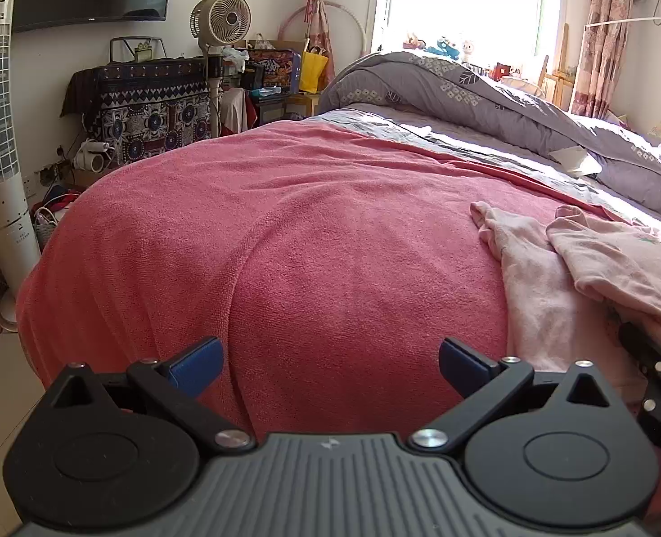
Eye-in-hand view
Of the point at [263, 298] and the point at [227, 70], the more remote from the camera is the point at [227, 70].
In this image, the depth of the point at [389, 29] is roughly 2.59 m.
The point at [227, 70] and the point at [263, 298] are 1.83 m apart.
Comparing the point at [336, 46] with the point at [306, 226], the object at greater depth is the point at [336, 46].
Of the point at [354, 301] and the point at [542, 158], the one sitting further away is the point at [542, 158].
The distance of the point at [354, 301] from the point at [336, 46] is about 2.65 m.
